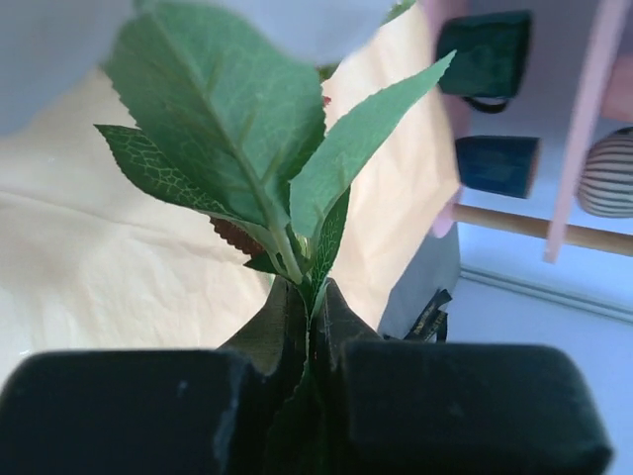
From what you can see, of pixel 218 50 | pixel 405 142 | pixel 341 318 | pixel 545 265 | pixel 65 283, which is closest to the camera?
pixel 218 50

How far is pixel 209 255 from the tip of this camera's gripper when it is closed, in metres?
0.126

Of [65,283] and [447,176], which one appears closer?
[65,283]

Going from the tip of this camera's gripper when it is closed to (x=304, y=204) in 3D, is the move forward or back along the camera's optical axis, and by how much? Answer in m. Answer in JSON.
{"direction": "back", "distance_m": 0.046}

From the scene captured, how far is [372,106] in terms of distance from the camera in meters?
0.097

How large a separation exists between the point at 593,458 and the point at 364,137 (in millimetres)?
85

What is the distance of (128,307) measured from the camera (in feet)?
0.698

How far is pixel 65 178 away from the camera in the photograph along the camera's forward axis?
0.173 metres

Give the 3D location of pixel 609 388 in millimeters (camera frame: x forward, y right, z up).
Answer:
(776, 591, -301)

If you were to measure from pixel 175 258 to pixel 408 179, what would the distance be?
278mm

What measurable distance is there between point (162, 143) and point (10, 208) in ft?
0.369

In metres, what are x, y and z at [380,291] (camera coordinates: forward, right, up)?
(0.505, 0.081, -0.067)

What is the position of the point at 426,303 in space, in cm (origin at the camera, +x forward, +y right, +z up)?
(76.1, 21.4, -12.5)

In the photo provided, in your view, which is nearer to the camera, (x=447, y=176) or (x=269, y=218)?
(x=269, y=218)

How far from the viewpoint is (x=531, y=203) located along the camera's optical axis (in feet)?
2.269

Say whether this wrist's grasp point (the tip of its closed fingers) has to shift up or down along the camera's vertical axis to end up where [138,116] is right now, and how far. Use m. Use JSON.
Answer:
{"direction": "up", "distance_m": 0.046}

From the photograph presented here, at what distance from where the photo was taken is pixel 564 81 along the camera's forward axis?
0.496 metres

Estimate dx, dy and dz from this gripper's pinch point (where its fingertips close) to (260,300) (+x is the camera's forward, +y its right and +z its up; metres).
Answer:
(0.162, -0.042, -0.030)

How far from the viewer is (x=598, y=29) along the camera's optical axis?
307mm

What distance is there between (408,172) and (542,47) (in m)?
0.251

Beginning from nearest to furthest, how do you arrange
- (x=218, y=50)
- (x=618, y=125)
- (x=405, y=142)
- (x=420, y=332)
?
(x=218, y=50), (x=405, y=142), (x=618, y=125), (x=420, y=332)

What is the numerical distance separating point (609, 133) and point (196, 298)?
1.728 ft

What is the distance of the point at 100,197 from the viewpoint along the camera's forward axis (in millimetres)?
188

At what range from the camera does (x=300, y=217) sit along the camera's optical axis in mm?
105

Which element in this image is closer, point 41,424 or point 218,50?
point 41,424

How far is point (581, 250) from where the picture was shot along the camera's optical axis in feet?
2.532

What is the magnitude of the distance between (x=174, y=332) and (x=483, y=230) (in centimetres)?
76.7
